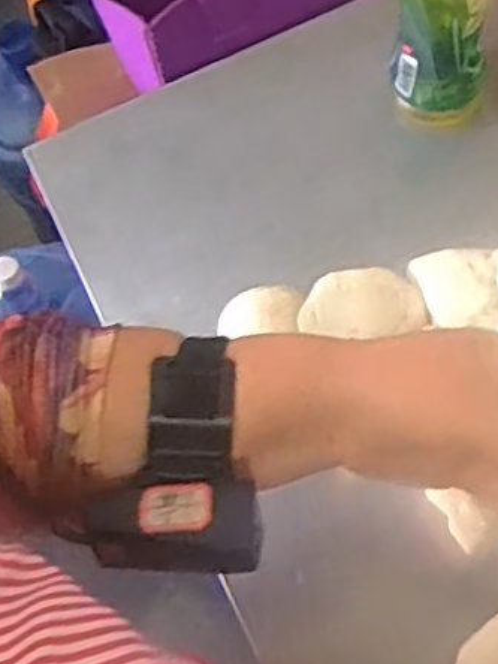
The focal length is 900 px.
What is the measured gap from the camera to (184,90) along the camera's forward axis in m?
0.701

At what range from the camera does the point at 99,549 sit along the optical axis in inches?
14.94

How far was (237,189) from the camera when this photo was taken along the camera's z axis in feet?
2.198

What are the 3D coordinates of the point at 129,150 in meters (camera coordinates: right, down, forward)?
(-0.089, -0.136, 0.681)

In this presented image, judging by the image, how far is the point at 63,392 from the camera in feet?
1.249

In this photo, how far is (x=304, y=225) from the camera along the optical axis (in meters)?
0.659

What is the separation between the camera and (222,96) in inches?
27.40

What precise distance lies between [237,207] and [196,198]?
0.031 meters

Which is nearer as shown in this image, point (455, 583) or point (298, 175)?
point (455, 583)

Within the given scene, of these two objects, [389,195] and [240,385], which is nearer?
[240,385]

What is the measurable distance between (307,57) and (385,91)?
0.237ft

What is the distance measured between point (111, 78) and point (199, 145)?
0.734 feet

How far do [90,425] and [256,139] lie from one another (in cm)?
35.9

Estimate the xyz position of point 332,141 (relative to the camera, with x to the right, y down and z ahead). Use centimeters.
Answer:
(6.3, -14.4, 67.3)

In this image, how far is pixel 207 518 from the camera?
1.210ft

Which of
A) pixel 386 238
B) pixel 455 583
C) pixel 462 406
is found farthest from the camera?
pixel 386 238

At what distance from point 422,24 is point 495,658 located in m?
0.399

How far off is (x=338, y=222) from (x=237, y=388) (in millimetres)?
296

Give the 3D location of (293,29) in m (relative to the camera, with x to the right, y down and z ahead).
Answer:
(0.036, -0.242, 0.710)

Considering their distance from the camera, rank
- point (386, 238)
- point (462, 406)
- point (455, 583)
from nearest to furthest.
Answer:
point (462, 406), point (455, 583), point (386, 238)

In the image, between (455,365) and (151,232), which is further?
(151,232)

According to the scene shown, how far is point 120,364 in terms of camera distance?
392mm

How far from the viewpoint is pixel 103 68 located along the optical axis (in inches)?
33.90
